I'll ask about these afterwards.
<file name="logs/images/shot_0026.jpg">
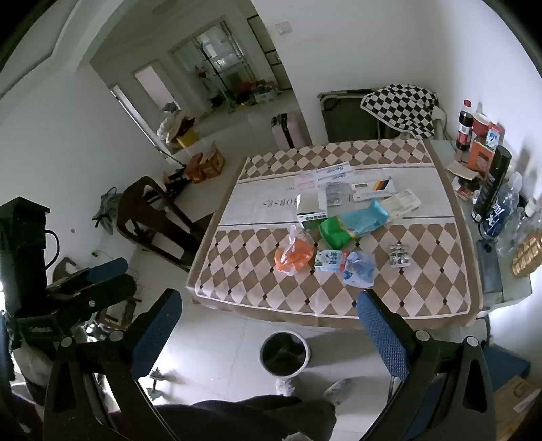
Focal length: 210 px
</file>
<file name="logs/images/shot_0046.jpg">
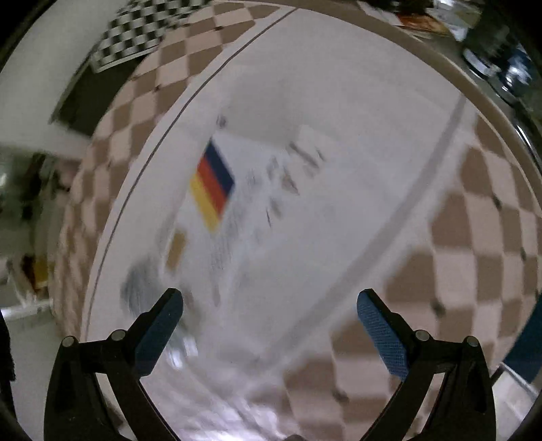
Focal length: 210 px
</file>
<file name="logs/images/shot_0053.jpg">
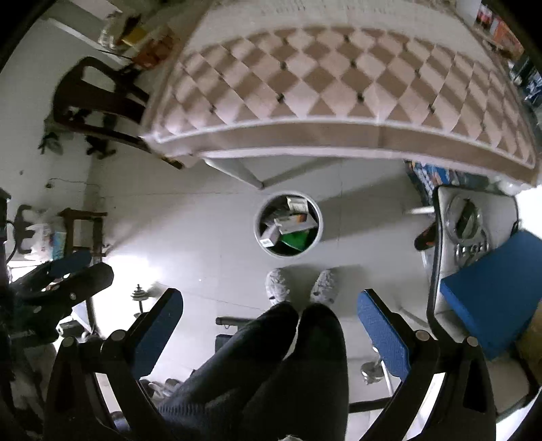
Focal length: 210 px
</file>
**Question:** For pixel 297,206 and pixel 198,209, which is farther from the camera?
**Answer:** pixel 198,209

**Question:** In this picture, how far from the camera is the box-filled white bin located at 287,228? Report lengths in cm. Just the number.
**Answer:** 69.7

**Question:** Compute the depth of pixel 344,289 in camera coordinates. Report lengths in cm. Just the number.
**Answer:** 89.1

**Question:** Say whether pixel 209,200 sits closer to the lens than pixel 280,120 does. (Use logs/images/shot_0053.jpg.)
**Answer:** No.

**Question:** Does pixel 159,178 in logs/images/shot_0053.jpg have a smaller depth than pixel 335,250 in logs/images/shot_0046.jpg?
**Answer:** No.

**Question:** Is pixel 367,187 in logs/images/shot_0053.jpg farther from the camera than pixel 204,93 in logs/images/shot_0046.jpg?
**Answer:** Yes.

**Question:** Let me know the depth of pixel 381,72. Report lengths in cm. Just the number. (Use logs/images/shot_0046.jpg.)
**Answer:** 16.1

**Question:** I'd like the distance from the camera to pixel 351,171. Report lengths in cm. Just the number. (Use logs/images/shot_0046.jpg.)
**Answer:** 17.1

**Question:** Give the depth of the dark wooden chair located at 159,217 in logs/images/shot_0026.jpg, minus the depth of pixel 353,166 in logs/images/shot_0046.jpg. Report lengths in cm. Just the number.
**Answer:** 92.9

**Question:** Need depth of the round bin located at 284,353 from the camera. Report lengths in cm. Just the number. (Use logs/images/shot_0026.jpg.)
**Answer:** 93.9

